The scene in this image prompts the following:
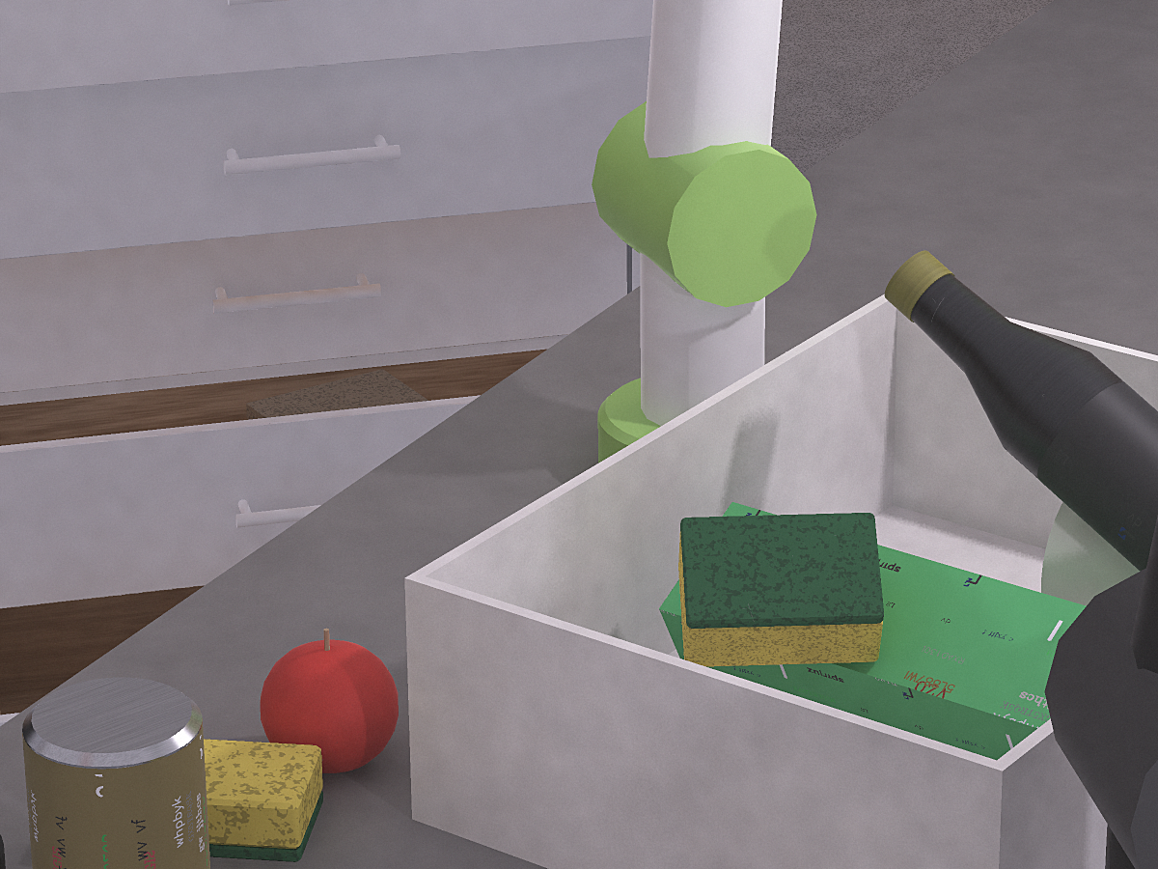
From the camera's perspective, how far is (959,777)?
5.382 ft

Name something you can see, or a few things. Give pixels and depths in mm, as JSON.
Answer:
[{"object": "sponge", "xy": [780, 589], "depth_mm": 1798}]

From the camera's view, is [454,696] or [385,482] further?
[385,482]

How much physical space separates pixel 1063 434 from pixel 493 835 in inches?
12.64

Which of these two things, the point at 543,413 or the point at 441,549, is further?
the point at 543,413

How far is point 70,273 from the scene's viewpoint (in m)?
3.26

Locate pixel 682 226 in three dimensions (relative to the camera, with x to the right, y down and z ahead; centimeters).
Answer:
(5.2, -10.4, 205.7)

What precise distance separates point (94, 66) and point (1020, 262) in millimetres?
869

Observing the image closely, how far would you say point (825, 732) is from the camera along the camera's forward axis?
1.67 meters

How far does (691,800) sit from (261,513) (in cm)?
156.6

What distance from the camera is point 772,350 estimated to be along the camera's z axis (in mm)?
2314

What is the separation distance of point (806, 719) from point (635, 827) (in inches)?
4.58

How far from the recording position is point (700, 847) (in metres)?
1.74

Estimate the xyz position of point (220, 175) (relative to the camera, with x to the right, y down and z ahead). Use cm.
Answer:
(-27.4, -19.8, 314.5)

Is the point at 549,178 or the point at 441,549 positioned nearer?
the point at 441,549

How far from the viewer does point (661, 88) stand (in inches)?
81.44

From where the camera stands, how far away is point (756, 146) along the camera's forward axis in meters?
2.07

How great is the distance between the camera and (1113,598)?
1.54 meters
